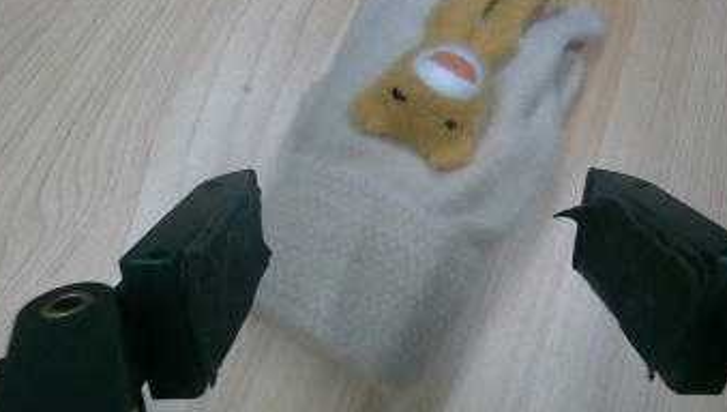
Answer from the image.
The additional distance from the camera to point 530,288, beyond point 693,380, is 10.1 cm.
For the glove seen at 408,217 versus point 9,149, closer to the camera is the glove seen at 408,217.
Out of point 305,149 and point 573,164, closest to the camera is point 305,149.
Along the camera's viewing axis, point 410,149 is 14.6 cm out.
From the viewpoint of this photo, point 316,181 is 14.7 cm away.
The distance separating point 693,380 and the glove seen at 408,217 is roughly 8.3 cm.
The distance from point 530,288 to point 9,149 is 21.4 cm.
